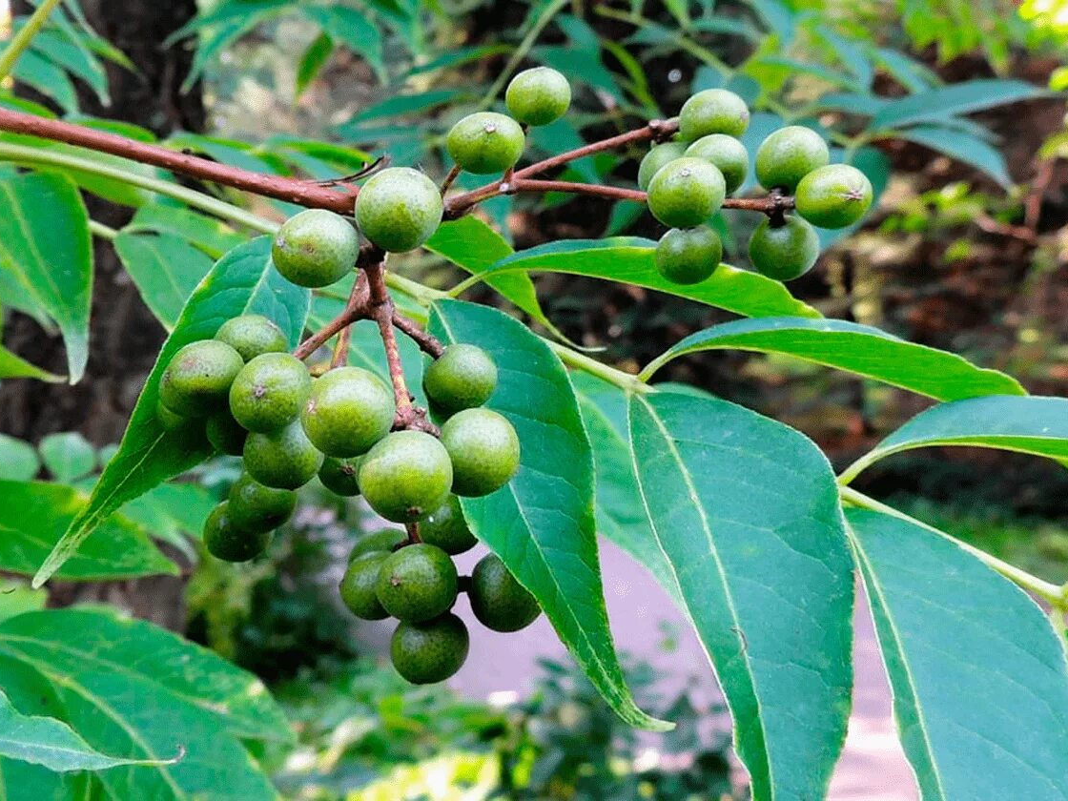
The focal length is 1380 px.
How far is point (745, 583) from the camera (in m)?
0.166
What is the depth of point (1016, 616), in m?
0.176
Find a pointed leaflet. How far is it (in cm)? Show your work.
Location: (545, 495)
Endpoints: (488, 309), (626, 721)
Apparent size = sqrt((626 - 488)^2 + (721 - 309)^2) = 434 px
Real size ≈ 5.6 cm
Distance = focal length * real size / apparent size = 1380 * 5.6 / 434 = 17.8 cm
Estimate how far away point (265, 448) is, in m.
0.174
